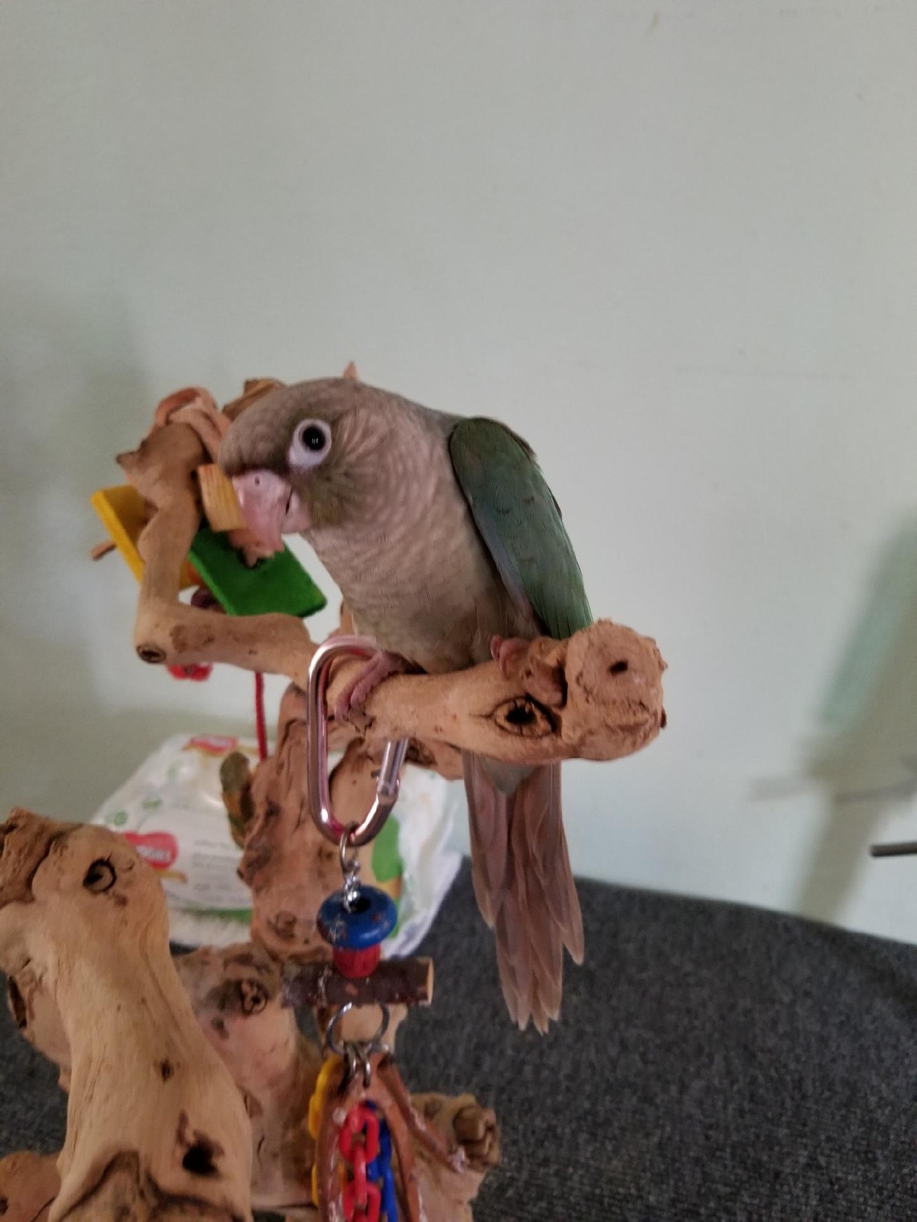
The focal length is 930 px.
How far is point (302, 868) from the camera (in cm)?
33.9
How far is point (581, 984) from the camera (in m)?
0.55
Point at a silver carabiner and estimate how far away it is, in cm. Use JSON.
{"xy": [322, 752], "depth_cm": 29.1}
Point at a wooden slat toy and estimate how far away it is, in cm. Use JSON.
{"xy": [130, 527], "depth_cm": 38.6}
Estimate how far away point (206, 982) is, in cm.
29.8
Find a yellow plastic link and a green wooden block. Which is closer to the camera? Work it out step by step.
Yellow plastic link: pixel (321, 1106), depth ≈ 28.9 cm
Green wooden block: pixel (256, 581), depth ≈ 38.4 cm
Depths: 28.9 < 38.4
Closer to the camera: yellow plastic link
